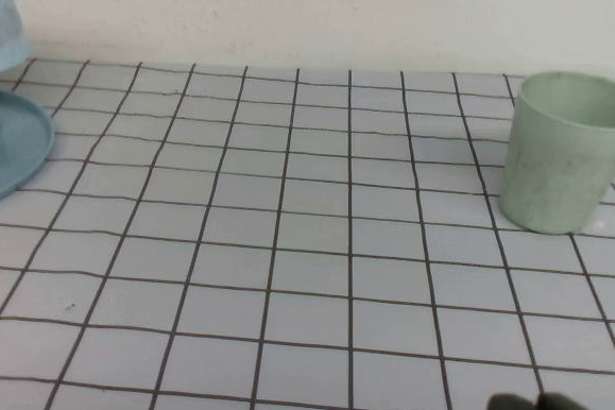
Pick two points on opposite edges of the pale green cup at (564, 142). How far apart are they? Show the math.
True size ≈ 10.0 cm
Endpoints: (549, 233), (576, 73)
Size in the image = √((576 - 549)² + (233 - 73)²) = 162 px
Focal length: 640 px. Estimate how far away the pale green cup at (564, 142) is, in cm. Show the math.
Depth = focal length × true size / size in the image = 640 × 10.0 / 162 = 39.5 cm
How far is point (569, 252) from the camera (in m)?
0.394
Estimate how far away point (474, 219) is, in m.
0.413
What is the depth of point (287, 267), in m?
0.370
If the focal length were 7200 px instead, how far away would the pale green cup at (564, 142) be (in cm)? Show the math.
Depth = focal length × true size / size in the image = 7200 × 10.0 / 162 = 444.4 cm
